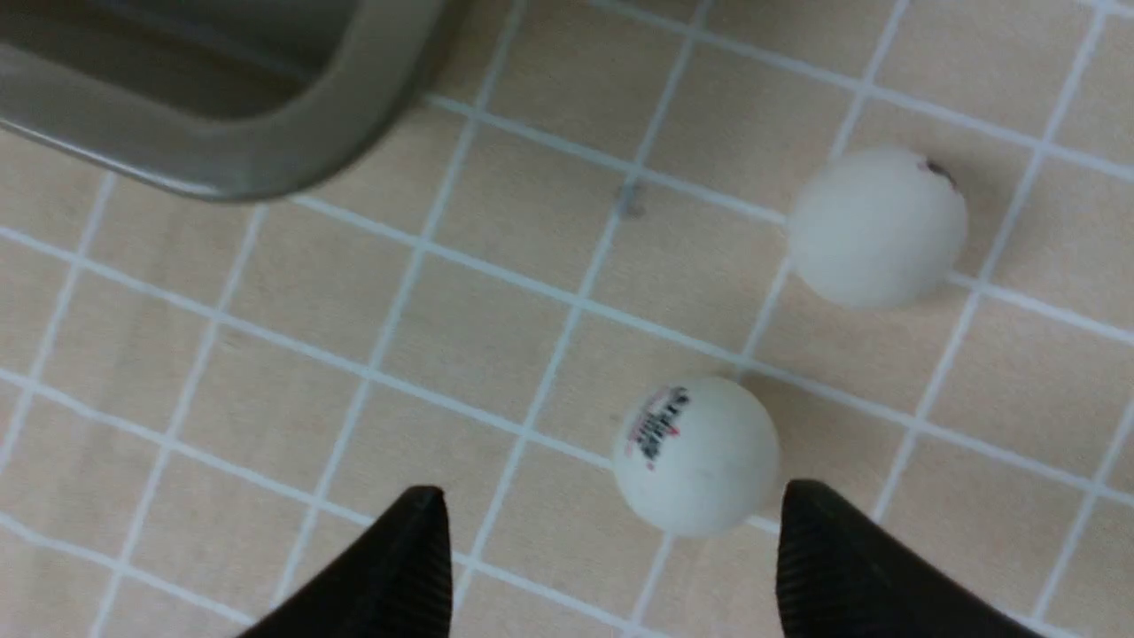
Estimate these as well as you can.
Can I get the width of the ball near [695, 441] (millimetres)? 39 mm.
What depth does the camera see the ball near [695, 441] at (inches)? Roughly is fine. 7 in.
